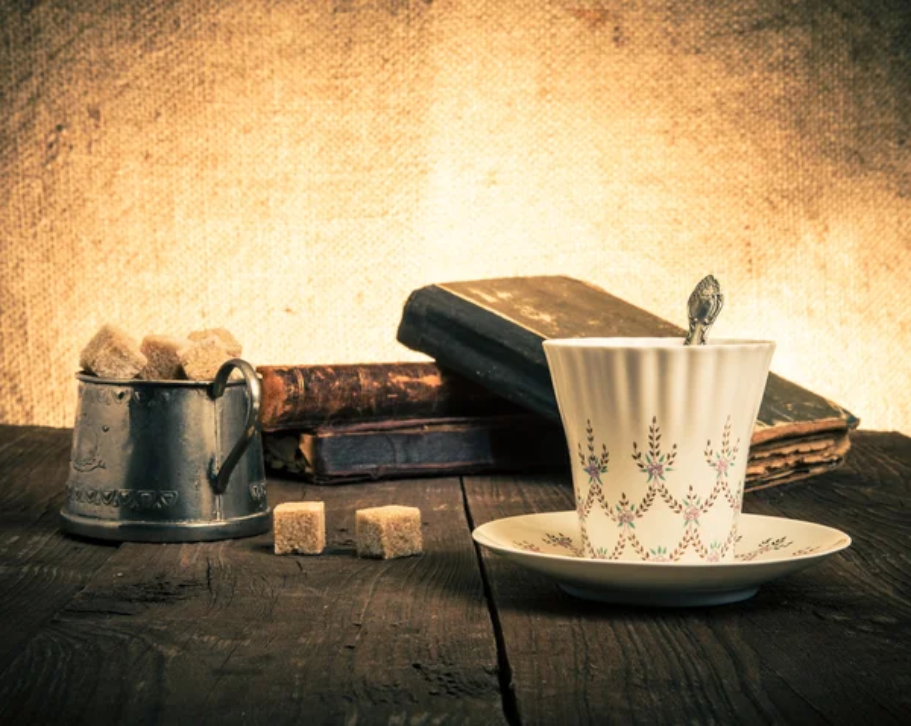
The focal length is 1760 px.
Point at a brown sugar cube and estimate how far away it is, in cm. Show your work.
Position in the image: (387, 532)
Opposite edges: (354, 532), (419, 532)
Apparent size = 419 − 354 = 65 px
Physical size ≈ 2.6 cm
Depth = focal length × physical size / apparent size = 1760 × 2.6 / 65 = 70.4 cm
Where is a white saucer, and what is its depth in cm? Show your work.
Position in the image: (661, 579)
Opposite edges: (475, 539), (843, 549)
Apparent size = √((843 − 475)² + (549 − 539)²) = 368 px
Physical size ≈ 12.5 cm
Depth = focal length × physical size / apparent size = 1760 × 12.5 / 368 = 59.8 cm
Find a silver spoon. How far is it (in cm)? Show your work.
Position in the image: (703, 309)
Opposite edges: (693, 344), (712, 277)
Apparent size = √((712 − 693)² + (344 − 277)²) = 70 px
Physical size ≈ 2.4 cm
Depth = focal length × physical size / apparent size = 1760 × 2.4 / 70 = 60.3 cm
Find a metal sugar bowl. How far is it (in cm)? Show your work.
Position in the image: (167, 459)
Opposite edges: (70, 474), (261, 445)
Apparent size = √((261 − 70)² + (474 − 445)²) = 193 px
Physical size ≈ 8.3 cm
Depth = focal length × physical size / apparent size = 1760 × 8.3 / 193 = 75.7 cm
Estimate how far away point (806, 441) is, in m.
0.936
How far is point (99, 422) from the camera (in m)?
0.764
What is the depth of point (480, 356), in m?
0.957
